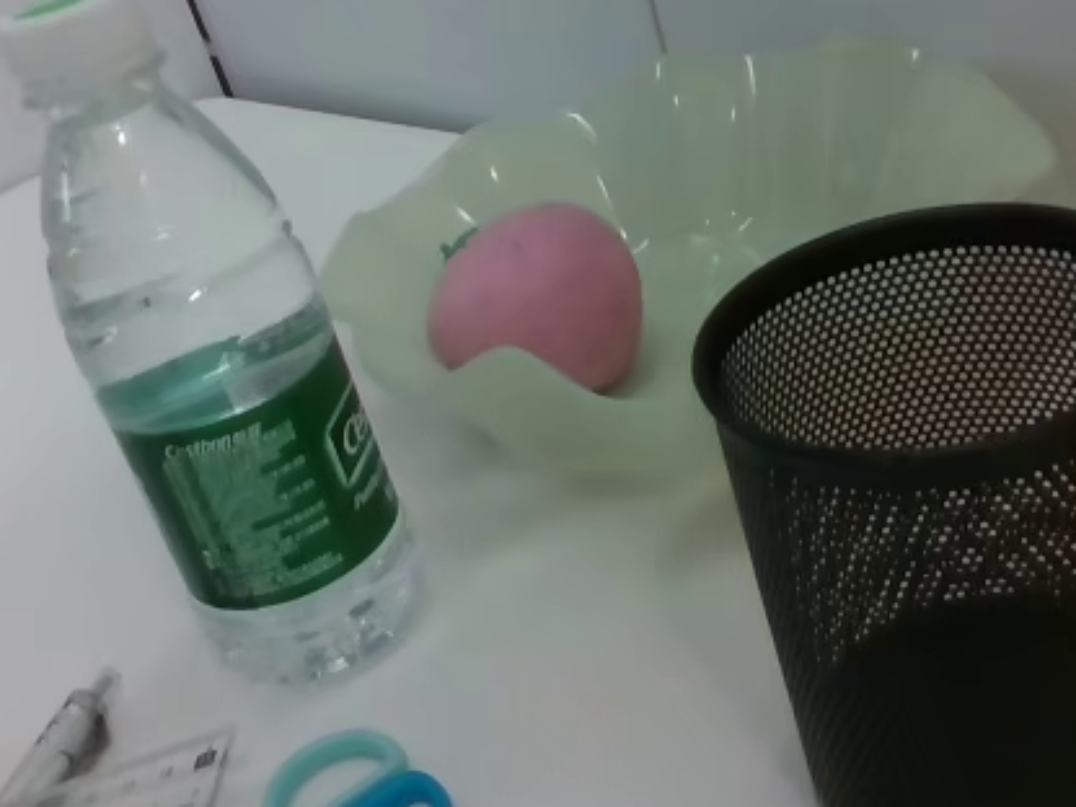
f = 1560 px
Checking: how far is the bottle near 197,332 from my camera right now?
35.7cm

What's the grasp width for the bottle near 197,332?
5.7cm

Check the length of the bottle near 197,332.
17.7cm

